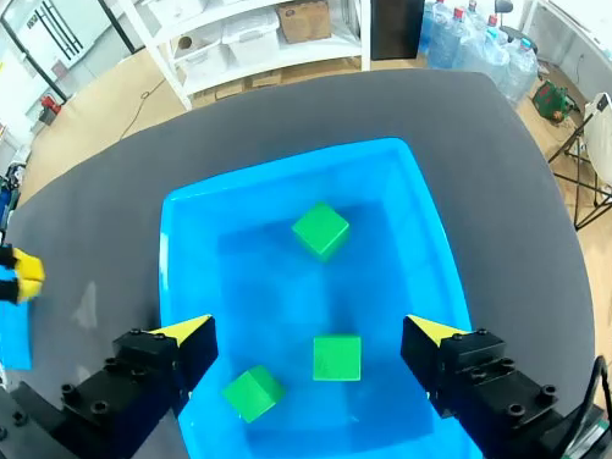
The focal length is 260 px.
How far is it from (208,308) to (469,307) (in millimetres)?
210

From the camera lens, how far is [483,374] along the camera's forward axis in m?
0.056

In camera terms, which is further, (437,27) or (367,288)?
(437,27)

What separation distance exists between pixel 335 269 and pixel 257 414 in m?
0.125

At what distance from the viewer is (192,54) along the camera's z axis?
3.357 feet

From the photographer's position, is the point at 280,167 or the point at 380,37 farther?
the point at 380,37

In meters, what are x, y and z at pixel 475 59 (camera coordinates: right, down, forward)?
(0.810, -0.837, 0.844)

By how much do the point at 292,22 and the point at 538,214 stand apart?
4.774ft

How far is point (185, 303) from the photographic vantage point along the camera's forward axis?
15.8 centimetres

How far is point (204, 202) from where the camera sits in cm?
16.9

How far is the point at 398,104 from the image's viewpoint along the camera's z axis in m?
0.255

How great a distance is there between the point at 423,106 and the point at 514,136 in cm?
12.5

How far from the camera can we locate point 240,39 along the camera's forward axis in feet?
3.306

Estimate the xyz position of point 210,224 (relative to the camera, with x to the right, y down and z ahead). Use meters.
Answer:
(-0.077, -0.004, 0.200)

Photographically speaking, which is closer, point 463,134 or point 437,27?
point 463,134

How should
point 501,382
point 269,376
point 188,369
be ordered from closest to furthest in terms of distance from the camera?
1. point 501,382
2. point 188,369
3. point 269,376

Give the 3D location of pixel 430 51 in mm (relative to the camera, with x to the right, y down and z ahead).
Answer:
(724, -1067, 1136)

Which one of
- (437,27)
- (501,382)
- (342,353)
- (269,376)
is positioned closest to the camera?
(501,382)

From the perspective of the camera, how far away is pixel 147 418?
0.046 meters

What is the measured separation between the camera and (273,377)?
0.175 meters

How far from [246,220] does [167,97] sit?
1930mm

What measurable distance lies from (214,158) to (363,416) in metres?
0.286

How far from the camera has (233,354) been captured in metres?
0.187
